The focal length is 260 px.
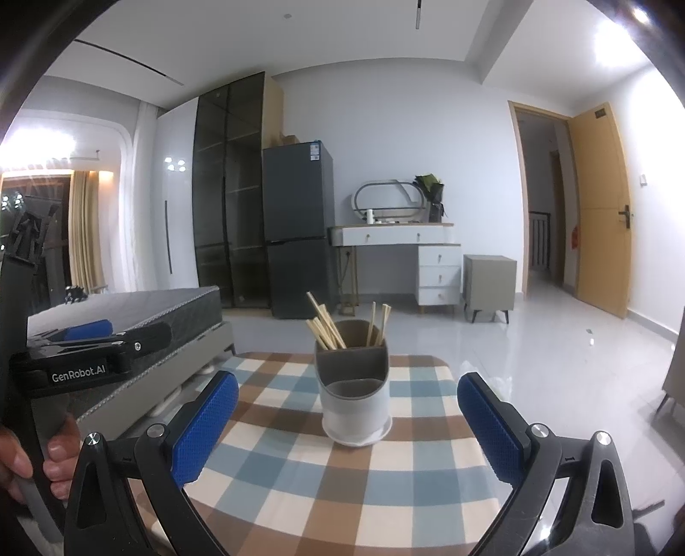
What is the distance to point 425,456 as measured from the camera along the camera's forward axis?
0.334 meters

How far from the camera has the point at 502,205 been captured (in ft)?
6.865

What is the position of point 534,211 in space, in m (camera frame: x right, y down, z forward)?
(2.900, -1.345, 3.244)

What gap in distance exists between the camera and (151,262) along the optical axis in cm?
228.5

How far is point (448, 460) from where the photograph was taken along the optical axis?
1.042ft

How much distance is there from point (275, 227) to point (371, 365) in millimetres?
1764

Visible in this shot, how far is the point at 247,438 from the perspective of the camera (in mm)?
383

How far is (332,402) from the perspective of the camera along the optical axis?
0.349 m

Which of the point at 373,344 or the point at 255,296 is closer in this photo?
the point at 373,344

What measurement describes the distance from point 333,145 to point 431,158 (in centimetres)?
91.6

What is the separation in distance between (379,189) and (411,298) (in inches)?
41.41

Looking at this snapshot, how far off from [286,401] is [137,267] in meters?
2.693

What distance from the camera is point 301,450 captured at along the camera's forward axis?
36.5 cm

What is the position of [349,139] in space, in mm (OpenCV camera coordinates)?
(7, -1482, 2166)

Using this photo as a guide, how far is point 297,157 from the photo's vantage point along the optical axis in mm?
1786

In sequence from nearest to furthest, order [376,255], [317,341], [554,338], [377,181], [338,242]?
[317,341]
[554,338]
[338,242]
[377,181]
[376,255]

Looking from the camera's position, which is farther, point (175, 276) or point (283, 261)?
point (175, 276)

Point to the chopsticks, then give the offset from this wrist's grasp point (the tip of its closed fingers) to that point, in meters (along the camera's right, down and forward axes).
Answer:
(329, 329), offset (-0.032, 0.015, 0.288)
